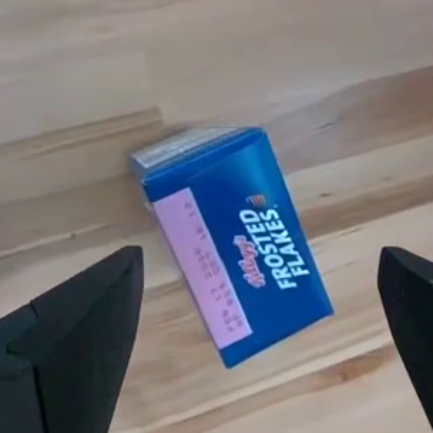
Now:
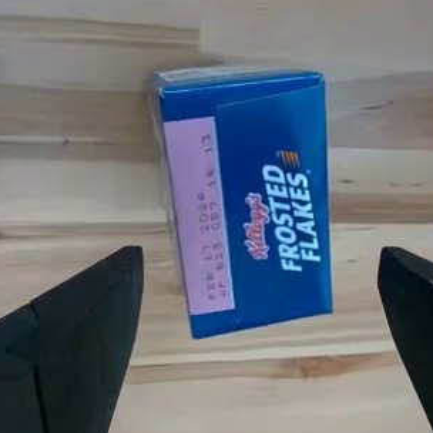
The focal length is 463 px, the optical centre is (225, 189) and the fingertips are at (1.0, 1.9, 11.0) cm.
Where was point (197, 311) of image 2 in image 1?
[223, 344]
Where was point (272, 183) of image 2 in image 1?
[250, 223]
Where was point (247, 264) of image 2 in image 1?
[250, 293]
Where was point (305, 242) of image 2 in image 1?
[292, 262]
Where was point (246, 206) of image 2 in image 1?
[236, 247]
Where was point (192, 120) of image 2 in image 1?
[173, 195]
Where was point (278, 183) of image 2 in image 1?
[254, 222]
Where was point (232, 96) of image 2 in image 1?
[198, 167]
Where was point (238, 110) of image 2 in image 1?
[206, 176]
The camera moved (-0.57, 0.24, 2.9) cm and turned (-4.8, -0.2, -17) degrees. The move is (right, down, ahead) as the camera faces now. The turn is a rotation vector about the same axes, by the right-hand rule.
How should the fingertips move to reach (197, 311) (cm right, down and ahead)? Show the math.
Same point in image 1: (223, 344)
Lens distortion: small
With the camera's turn undone = (223, 344) rotated by (4.8, 0.2, 17) degrees = (186, 296)
Shift in y = 296 − 311 = -15 px
Pixels from centre = 296 − 189 = 107 px
Depth = (focal length × move down − pixels from centre × move ahead) / shift = (463 × 0.24 − 107 × 2.9) / (-15) = (111.12 − 310.3) / (-15) = -199.18 / (-15) = 13.3 cm
Right of the camera = (x − centre x) × depth / focal length = (197 − 225) × 13.3 / 463 = -0.8 cm
Down from the camera = (y − centre y) × depth / focal length = (311 − 189) × 13.3 / 463 = 3.5 cm
Offset = (right, down, depth) − fingertips = (-0.8, 3.5, 13.3) − (1.0, 1.9, 11.0) = (-1.8, 1.6, 2.3) cm
Would closing now pinch that exact spot? no
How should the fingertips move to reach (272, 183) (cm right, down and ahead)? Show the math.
Same point in image 1: (250, 223)
Lens distortion: small
With the camera's turn undone = (250, 223) rotated by (4.8, 0.2, 17) degrees = (246, 191)
Shift in x = 246 − 272 = -26 px
Pixels from centre = 246 − 225 = 21 px
Depth = (focal length × move right − pixels from centre × move ahead) / shift = (463 × (-0.57) − 21 × 2.9) / (-26) = (-263.91 − 60.9) / (-26) = -324.81 / (-26) = 12.5 cm
Right of the camera = (x − centre x) × depth / focal length = (272 − 225) × 12.5 / 463 = 1.3 cm
Down from the camera = (y − centre y) × depth / focal length = (183 − 189) × 12.5 / 463 = -0.2 cm
Offset = (right, down, depth) − fingertips = (1.3, -0.2, 12.5) − (1.0, 1.9, 11.0) = (0.3, -2.1, 1.5) cm
Would closing now pinch that exact spot? no
